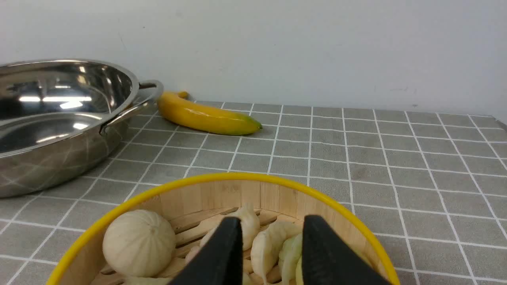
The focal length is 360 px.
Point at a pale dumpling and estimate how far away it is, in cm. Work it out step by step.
Pixel: (140, 238)
Edge pixels: (104, 236), (173, 250)
Size in pixels = √((173 − 104)² + (250 − 236)²) = 70 px
Actual size ≈ 5.0 cm
Depth = focal length × actual size ÷ size in pixels = 360 × 5.0 ÷ 70 = 25.7 cm
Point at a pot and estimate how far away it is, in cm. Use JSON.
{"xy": [67, 107], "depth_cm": 54.6}
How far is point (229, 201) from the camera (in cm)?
33.0
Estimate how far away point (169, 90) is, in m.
0.613
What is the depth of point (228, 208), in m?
0.333
